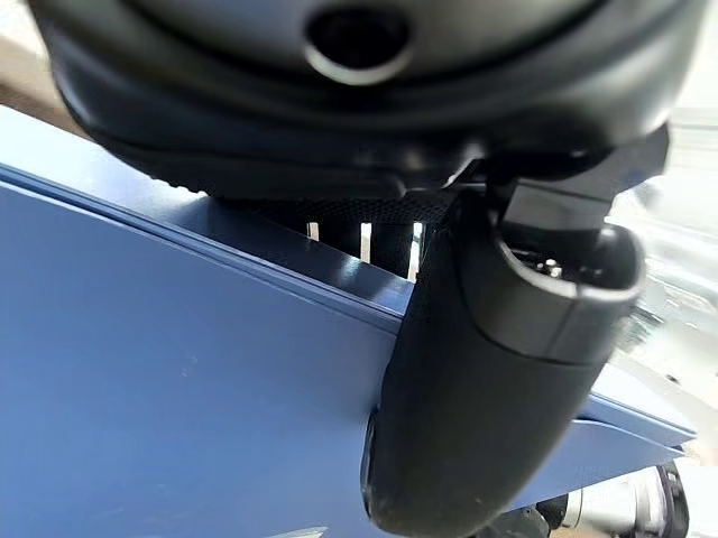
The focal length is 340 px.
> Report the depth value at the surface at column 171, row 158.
5.6 centimetres
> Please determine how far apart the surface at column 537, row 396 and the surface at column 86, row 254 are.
10.0 centimetres
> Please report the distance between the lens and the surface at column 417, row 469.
8.3 centimetres
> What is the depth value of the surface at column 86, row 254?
7.5 centimetres
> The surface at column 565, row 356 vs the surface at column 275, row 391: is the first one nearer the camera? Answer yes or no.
yes
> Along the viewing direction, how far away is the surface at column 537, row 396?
6.6 centimetres
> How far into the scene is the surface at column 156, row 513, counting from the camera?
13.3 centimetres
